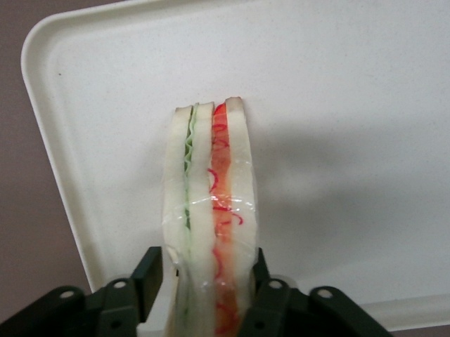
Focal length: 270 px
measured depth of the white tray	188 millimeters
